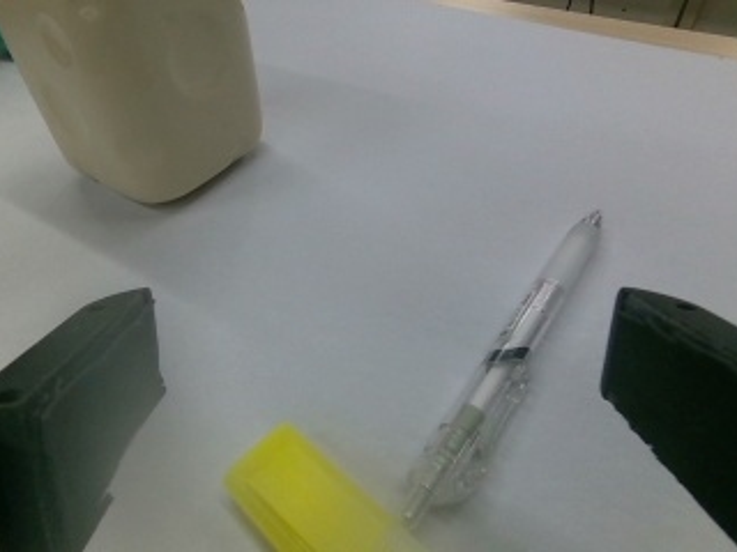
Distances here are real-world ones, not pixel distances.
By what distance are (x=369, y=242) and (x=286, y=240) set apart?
0.03 meters

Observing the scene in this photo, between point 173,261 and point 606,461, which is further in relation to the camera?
point 173,261

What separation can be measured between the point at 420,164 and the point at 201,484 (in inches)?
6.79

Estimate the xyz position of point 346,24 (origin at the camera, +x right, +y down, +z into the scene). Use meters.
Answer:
(-0.017, -0.196, 0.386)

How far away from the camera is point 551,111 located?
0.28 metres

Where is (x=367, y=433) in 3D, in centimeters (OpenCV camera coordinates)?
(-0.1, 4.6, 14.7)

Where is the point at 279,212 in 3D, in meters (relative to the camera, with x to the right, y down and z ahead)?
(-0.040, -0.028, 0.220)

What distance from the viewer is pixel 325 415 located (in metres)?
0.15

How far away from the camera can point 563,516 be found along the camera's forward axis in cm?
13.1

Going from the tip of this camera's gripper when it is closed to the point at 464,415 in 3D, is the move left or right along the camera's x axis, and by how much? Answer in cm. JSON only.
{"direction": "right", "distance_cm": 2.5}

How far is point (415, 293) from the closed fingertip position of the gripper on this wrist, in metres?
0.07

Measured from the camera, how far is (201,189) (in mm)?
233

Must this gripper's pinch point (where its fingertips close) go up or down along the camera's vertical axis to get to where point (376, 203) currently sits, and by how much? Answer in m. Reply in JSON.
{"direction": "up", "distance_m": 0.039}

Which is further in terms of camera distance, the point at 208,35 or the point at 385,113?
the point at 385,113

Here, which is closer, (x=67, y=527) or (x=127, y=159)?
(x=67, y=527)

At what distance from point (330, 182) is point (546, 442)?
0.479 feet

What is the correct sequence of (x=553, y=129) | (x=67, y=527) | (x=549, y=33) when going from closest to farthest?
(x=67, y=527) < (x=553, y=129) < (x=549, y=33)

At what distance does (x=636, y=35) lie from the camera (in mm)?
410

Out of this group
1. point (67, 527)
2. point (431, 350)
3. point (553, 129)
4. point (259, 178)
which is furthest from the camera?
point (553, 129)

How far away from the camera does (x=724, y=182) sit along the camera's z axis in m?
0.23

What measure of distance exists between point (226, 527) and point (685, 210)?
21.3cm

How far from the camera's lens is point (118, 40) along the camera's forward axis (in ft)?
0.55

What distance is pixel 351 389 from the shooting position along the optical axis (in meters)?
0.16

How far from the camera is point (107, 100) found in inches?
7.06

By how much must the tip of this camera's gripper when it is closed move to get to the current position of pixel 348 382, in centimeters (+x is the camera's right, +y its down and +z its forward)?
(-0.8, 2.8, 4.6)

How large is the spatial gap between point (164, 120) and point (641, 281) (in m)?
0.19
